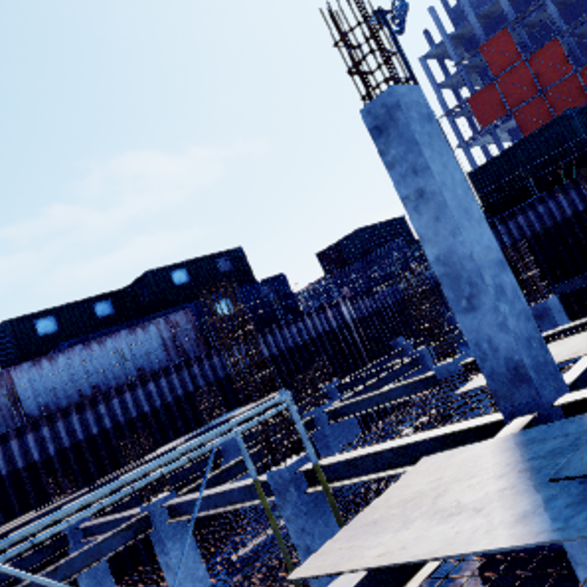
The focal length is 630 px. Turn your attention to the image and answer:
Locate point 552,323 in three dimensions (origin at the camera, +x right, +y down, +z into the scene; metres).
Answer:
(7.34, 0.79, 17.25)

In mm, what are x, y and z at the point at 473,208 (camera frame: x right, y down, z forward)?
(2211, -1055, 7421)

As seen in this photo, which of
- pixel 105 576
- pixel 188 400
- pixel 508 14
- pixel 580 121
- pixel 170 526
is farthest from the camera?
pixel 508 14

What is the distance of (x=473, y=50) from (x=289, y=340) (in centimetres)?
4775

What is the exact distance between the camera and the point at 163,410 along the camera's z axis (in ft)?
85.1

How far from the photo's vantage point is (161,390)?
85.8 ft

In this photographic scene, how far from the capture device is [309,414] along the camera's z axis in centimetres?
1801

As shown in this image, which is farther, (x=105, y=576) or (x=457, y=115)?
(x=457, y=115)

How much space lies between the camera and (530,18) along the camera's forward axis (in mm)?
60042

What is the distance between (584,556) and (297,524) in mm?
4969

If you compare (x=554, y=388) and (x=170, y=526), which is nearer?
(x=554, y=388)

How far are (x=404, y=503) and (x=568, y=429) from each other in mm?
1697

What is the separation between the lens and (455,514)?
5.23 m

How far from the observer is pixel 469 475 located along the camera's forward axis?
19.8 feet

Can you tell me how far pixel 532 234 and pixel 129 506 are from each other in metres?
17.4

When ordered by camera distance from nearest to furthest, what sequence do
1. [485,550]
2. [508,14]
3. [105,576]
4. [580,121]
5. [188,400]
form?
[485,550], [105,576], [580,121], [188,400], [508,14]

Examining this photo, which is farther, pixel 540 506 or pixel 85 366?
pixel 85 366

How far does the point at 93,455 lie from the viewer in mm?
24097

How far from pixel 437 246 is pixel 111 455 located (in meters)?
19.8

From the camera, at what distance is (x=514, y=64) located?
66.5 m

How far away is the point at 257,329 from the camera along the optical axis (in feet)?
107

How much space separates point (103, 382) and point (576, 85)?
5129cm

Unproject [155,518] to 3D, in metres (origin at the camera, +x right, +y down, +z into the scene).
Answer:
(-2.78, 4.62, 14.56)
